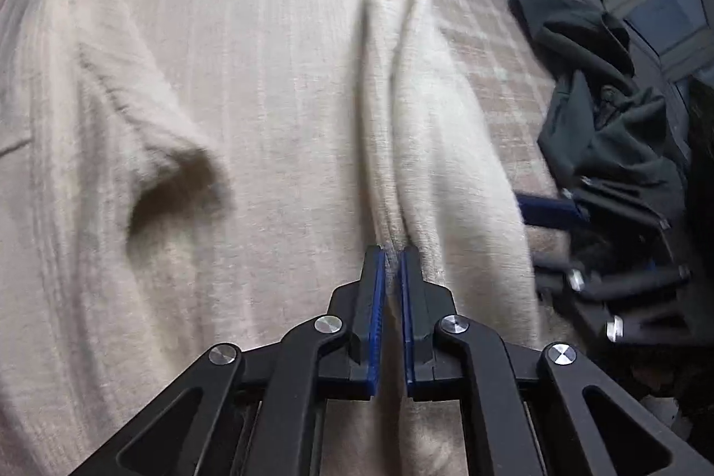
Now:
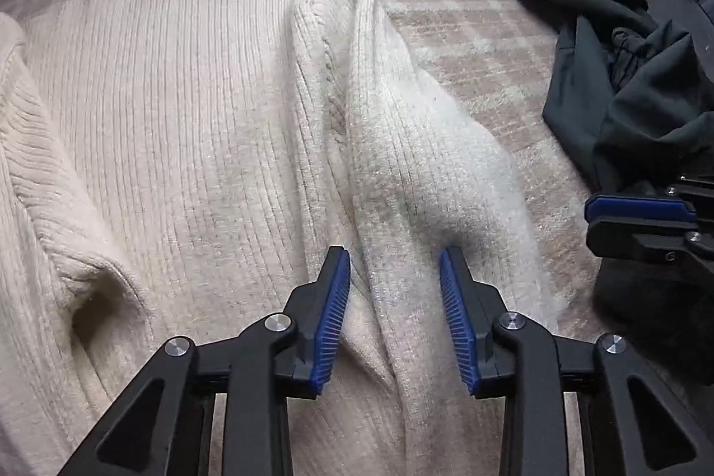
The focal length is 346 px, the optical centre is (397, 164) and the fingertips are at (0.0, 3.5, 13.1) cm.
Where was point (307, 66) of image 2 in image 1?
[380, 47]
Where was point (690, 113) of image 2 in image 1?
[652, 155]
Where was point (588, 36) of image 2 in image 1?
[582, 87]
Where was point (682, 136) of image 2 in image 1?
[644, 168]
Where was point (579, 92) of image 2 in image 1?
[568, 127]
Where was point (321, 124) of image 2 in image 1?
[386, 96]
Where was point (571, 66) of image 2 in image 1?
[564, 108]
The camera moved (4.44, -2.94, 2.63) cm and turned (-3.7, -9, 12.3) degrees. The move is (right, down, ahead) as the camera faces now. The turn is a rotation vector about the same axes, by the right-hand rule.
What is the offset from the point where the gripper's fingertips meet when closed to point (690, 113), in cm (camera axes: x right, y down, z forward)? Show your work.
In image 1: (652, 155)
Lens distortion: too large to triangulate
Depth ≈ 13.7 cm
Right of the camera ≈ 16.1 cm
Down from the camera ≈ -2.8 cm
Offset = (right, down, depth) − fingertips = (16.1, -2.8, 13.7) − (0.0, 3.5, 13.1) = (16.1, -6.3, 0.6) cm
Would the fingertips close on that exact spot? no
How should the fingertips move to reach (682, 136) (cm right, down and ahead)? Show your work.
In image 1: (644, 168)
Lens distortion: too large to triangulate
Depth ≈ 13.0 cm
Right of the camera ≈ 14.4 cm
Down from the camera ≈ -1.4 cm
Offset = (right, down, depth) − fingertips = (14.4, -1.4, 13.0) − (0.0, 3.5, 13.1) = (14.4, -4.9, -0.1) cm
Would the fingertips close on that exact spot? no
